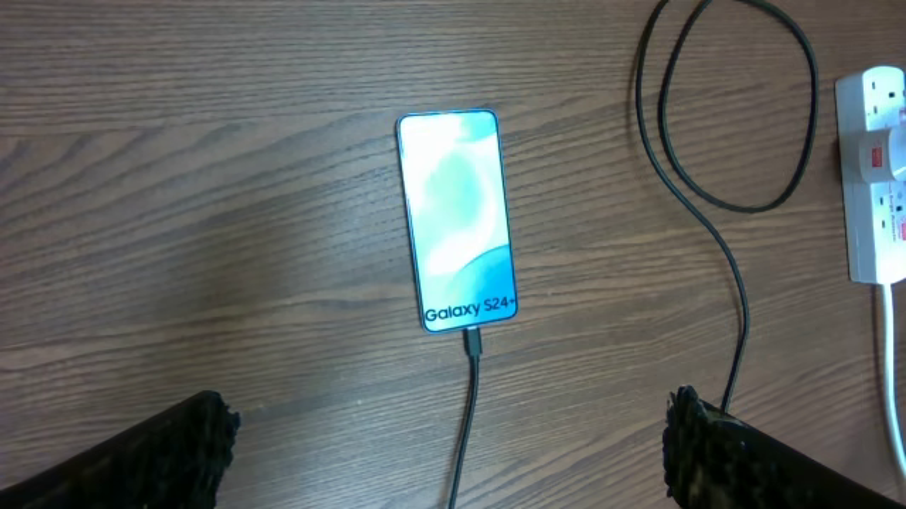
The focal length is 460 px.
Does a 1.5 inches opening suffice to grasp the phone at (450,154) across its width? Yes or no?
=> No.
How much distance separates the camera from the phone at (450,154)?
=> Roughly 13.1 inches.
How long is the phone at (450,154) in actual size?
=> Roughly 6.2 inches.
